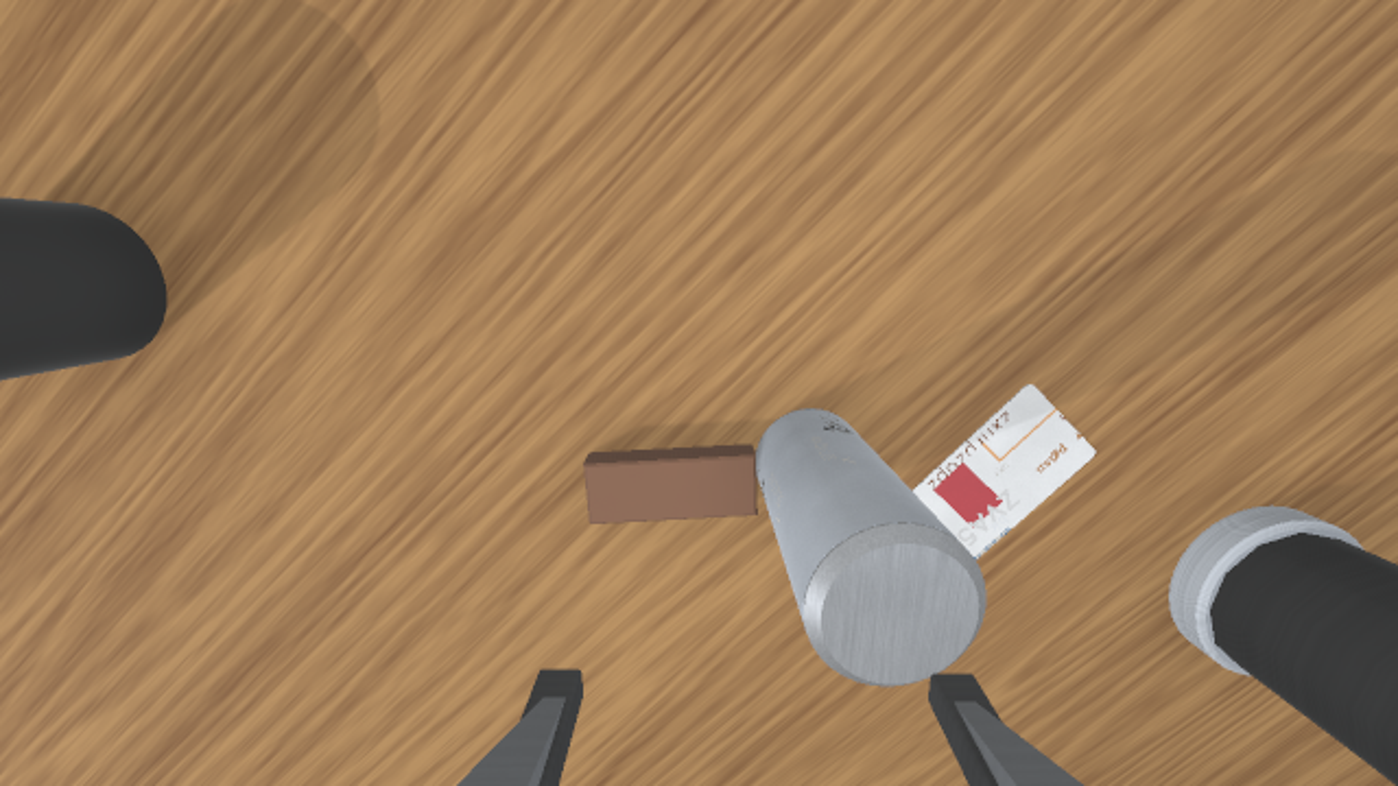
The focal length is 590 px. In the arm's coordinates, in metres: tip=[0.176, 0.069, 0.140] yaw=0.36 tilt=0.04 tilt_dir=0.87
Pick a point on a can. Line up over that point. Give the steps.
Can: pixel (866, 555)
Where the gripper would land: (714, 425)
Offset right in the picture ≈ 0.036 m
Offset up in the picture ≈ 0.002 m
Picture right, in the arm's axes = (cos(yaw), sin(yaw)) = (cos(0.36), sin(0.36)) = (0.936, 0.352)
Picture up, in the arm's axes = (-sin(yaw), cos(yaw)) = (-0.352, 0.936)
Move = offset right · picture right + offset up · picture up = 0.036 · (0.936, 0.352) + 0.002 · (-0.352, 0.936) = (0.033, 0.015) m
New position = tip + move = (0.176, 0.069) + (0.033, 0.015) = (0.209, 0.084) m
Length of the move = √(0.033² + 0.015²) = 0.036 m
Lined up before moving (within 0.02 m)? 0.036 ≥ 0.02, so no
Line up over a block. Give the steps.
Block: pixel (671, 483)
Where the gripper would land: (714, 425)
Offset right in the picture ≈ -0.021 m
Offset up in the picture ≈ -0.023 m
Picture right, in the arm's axes = (cos(yaw), sin(yaw)) = (cos(0.36), sin(0.36)) = (0.936, 0.352)
Picture up, in the arm's axes = (-sin(yaw), cos(yaw)) = (-0.352, 0.936)
Move = offset right · picture right + offset up · picture up = -0.021 · (0.936, 0.352) + (-0.023) · (-0.352, 0.936) = (-0.012, -0.029) m
New position = tip + move = (0.176, 0.069) + (-0.012, -0.029) = (0.164, 0.040) m
Length of the move = √((-0.012)² + (-0.029)²) = 0.031 m
Lined up before moving (within 0.02 m)? 0.031 ≥ 0.02, so no
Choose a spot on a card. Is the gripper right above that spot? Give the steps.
Card: pixel (1003, 470)
Where the gripper would land: (714, 425)
Offset right in the picture ≈ 0.147 m
Offset up in the picture ≈ -0.023 m
Picture right, in the arm's axes = (cos(yaw), sin(yaw)) = (cos(0.36), sin(0.36)) = (0.936, 0.352)
Picture up, in the arm's axes = (-sin(yaw), cos(yaw)) = (-0.352, 0.936)
Move = offset right · picture right + offset up · picture up = 0.147 · (0.936, 0.352) + (-0.023) · (-0.352, 0.936) = (0.146, 0.030) m
New position = tip + move = (0.176, 0.069) + (0.146, 0.030) = (0.322, 0.099) m
Length of the move = √(0.146² + 0.030²) = 0.149 m
Lined up (within 0.02 m)? 0.149 ≥ 0.02, so no
